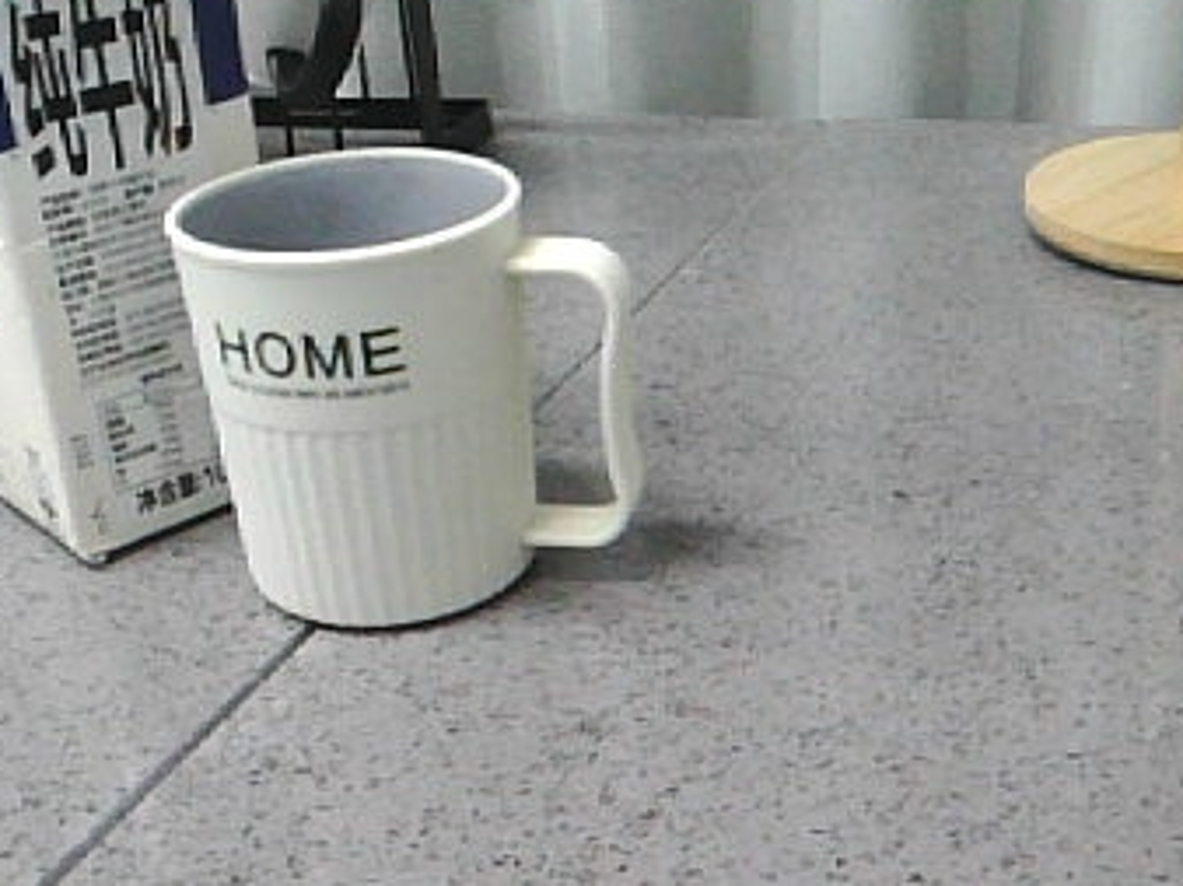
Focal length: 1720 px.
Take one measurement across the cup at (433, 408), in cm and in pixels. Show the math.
True size: about 11.4 cm
Edges: (372, 152), (480, 602)
Apparent size = sqrt((480 - 372)^2 + (602 - 152)^2) = 463 px
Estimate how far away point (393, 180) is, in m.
0.426
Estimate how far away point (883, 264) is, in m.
0.616
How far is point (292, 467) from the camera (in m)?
0.401
